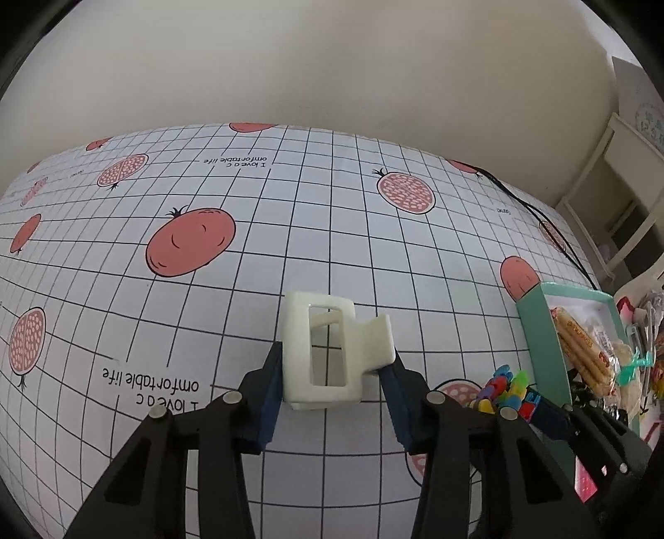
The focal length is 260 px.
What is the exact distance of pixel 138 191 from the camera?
0.596ft

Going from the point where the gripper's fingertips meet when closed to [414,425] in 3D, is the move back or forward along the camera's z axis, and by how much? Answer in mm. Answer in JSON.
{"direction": "back", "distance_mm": 62}

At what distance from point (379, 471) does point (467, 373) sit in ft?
0.267

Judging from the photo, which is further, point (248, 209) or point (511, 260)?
point (511, 260)

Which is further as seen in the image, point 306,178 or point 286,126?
point 286,126

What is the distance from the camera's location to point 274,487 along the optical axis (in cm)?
9.1

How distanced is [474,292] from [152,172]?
32.5 centimetres

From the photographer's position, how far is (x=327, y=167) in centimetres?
23.2

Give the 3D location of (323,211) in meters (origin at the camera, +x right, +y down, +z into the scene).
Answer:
(-0.005, -0.058, 0.196)

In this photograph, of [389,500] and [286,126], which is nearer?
[389,500]

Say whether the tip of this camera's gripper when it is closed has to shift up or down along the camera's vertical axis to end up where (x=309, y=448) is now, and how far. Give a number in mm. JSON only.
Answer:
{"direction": "down", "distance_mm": 45}

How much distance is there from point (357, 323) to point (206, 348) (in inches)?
3.24

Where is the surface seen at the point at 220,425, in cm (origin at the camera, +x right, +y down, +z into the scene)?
(-3.3, 4.2, 6.3)

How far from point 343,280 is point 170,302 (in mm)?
111

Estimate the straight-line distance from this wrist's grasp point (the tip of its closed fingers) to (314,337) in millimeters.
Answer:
13

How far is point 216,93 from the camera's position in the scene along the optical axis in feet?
0.950

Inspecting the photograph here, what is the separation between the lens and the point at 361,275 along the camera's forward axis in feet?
0.548

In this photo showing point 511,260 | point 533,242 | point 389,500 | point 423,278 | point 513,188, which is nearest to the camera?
point 389,500

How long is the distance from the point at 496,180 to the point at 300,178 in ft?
0.941

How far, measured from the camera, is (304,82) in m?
0.289

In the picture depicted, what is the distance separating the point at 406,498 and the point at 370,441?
4.1 centimetres

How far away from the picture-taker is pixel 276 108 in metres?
0.323

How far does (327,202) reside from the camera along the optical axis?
0.202 meters

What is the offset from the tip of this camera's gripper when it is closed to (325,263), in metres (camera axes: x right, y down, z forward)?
(-0.003, -0.049, 0.037)

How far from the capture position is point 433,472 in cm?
4.7

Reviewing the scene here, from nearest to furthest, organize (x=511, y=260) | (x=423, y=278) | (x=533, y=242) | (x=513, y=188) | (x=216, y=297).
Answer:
(x=216, y=297) → (x=423, y=278) → (x=511, y=260) → (x=533, y=242) → (x=513, y=188)

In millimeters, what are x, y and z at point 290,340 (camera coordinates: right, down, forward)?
(-17, 23, 103)
